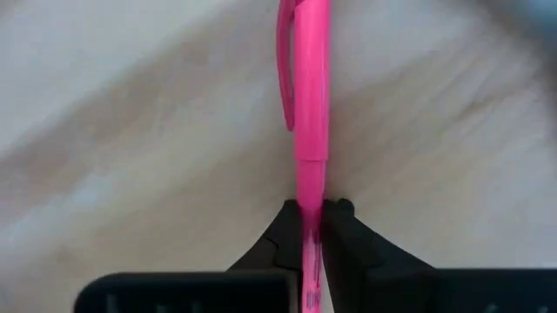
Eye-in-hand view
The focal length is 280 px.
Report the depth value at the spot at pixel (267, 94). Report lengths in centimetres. 9.1cm
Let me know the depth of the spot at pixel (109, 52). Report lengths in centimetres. 9.4cm
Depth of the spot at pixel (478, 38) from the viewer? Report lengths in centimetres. 8.5cm
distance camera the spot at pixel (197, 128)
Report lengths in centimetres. 9.9cm
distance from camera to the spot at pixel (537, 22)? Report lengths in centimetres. 8.2cm
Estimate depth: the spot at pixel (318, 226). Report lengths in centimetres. 9.7cm
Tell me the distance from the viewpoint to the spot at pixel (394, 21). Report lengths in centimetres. 8.5cm
